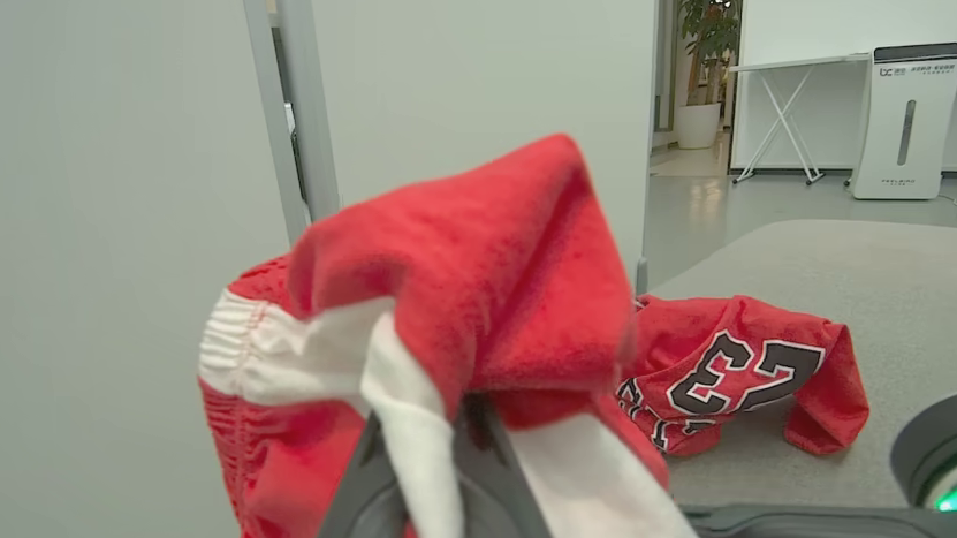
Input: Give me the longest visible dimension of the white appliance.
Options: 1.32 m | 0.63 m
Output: 0.63 m
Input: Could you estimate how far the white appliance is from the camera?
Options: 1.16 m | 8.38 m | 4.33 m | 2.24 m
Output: 2.24 m
